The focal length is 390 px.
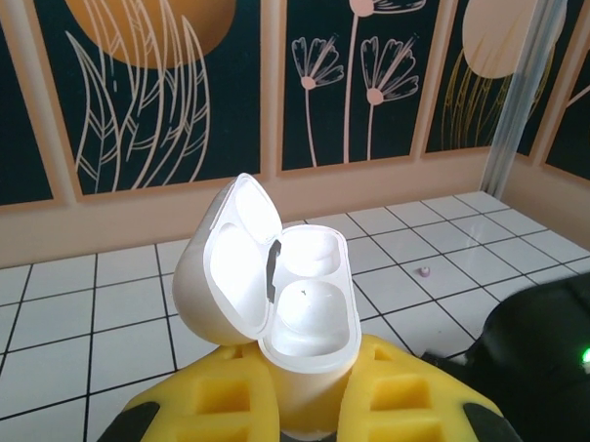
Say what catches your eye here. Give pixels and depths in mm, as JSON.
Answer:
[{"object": "glossy white pebble-shaped charging case", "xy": [302, 305], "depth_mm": 91}]

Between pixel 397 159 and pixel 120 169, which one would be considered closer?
pixel 120 169

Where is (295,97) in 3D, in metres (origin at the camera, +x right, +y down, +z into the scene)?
(0.001, -0.223, 0.694)

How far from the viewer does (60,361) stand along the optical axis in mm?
483

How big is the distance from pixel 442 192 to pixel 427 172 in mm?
91

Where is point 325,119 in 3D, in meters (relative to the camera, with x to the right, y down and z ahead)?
(0.059, -0.195, 0.740)

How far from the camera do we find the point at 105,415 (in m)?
0.425

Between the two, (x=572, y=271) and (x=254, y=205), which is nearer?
(x=254, y=205)

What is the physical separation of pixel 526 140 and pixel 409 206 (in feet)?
1.072

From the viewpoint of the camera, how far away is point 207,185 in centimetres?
70.9

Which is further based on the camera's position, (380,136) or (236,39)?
(380,136)

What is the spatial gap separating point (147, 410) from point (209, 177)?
0.662m

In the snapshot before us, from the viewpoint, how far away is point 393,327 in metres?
0.560

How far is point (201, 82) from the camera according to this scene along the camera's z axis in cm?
62.1

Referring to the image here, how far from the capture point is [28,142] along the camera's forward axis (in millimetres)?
567

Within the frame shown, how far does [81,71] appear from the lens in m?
0.549

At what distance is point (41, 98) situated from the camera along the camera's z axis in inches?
21.51

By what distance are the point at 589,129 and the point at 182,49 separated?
2.638 feet
